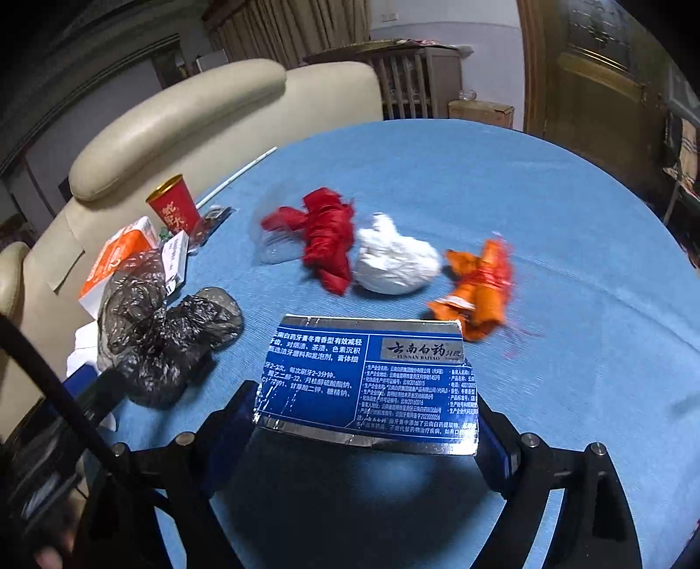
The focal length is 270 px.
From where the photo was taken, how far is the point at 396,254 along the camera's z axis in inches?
6.30

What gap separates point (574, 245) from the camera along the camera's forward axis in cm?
18.7

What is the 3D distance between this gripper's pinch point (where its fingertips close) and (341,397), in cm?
3.9

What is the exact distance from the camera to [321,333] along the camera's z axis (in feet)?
0.36

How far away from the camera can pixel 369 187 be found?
0.30 metres

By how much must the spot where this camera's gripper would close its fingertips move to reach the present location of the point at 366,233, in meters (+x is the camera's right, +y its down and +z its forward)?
(0.007, -0.083, 0.036)

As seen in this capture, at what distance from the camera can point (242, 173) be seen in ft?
1.50

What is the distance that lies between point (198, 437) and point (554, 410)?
6.92 inches

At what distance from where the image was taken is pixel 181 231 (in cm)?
30.4

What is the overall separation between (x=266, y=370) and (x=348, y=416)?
3.9cm

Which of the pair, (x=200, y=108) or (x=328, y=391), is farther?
(x=200, y=108)

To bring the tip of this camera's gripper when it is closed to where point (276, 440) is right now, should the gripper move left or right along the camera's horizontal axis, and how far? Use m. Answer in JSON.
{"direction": "left", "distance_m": 0.048}

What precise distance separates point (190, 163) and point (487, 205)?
1.734 ft

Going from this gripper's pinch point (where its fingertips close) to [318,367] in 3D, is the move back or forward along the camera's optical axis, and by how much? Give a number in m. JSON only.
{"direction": "back", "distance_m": 0.030}

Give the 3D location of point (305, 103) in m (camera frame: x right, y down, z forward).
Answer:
(-0.121, -0.505, 0.517)

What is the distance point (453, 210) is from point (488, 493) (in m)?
0.24

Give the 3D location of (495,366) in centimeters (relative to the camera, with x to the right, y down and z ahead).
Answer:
(8.6, 3.6, 14.5)

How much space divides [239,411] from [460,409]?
78 millimetres

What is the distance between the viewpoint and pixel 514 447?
0.210 feet

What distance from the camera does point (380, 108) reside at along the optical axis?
70.3 centimetres

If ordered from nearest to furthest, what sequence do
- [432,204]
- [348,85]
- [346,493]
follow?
[346,493] < [432,204] < [348,85]

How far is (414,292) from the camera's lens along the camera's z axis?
0.19 metres

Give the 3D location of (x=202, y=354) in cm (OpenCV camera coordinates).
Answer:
(-10.1, 3.1, 15.8)

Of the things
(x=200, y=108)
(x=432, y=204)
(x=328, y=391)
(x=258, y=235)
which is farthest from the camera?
(x=200, y=108)

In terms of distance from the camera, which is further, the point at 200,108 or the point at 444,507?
the point at 200,108

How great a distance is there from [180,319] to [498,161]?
0.42 meters
